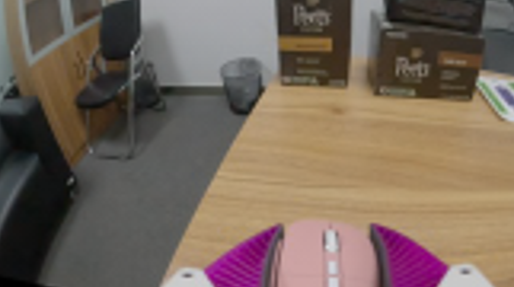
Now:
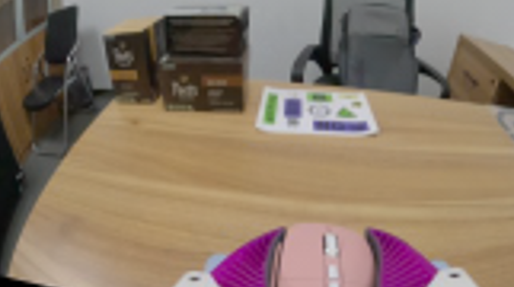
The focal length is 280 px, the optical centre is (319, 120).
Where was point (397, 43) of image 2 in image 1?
[510, 37]
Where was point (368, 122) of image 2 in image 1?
out of view
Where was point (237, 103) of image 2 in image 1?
[469, 89]
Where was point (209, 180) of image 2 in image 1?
[499, 181]
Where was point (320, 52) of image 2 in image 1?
hidden
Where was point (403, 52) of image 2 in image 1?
out of view
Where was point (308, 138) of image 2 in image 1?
out of view
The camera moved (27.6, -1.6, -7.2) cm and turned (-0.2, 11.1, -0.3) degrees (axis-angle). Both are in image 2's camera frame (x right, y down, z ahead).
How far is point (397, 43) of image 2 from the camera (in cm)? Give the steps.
Match in image 1: (510, 37)
Lens distortion: too large to triangulate
Estimated depth ≈ 111.9 cm
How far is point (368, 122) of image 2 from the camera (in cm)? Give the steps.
Match in image 1: out of view, so can't triangulate
Estimated depth ≈ 48.9 cm
